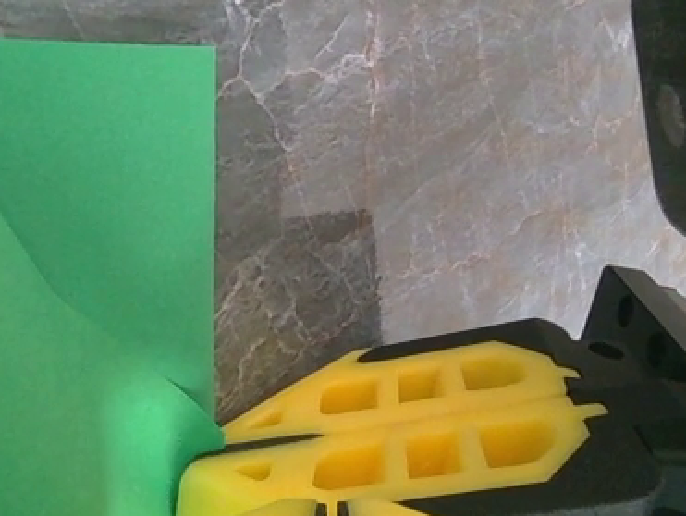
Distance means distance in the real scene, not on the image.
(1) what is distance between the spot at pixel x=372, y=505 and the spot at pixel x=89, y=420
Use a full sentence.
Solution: The straight-line distance between the spot at pixel x=372, y=505 and the spot at pixel x=89, y=420 is 1.6 in.
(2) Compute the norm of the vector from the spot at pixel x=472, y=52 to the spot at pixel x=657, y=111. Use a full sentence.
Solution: Going straight from the spot at pixel x=472, y=52 to the spot at pixel x=657, y=111 covers 2.2 in.
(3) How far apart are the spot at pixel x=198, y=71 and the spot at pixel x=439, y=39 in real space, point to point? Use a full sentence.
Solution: Between the spot at pixel x=198, y=71 and the spot at pixel x=439, y=39, the distance is 2.6 in.
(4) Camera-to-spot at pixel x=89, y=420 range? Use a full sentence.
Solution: Looking through the camera, the spot at pixel x=89, y=420 is about 3.9 in away.
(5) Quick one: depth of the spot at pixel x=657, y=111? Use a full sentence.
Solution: Measured from the camera, the spot at pixel x=657, y=111 is 4.6 in away.
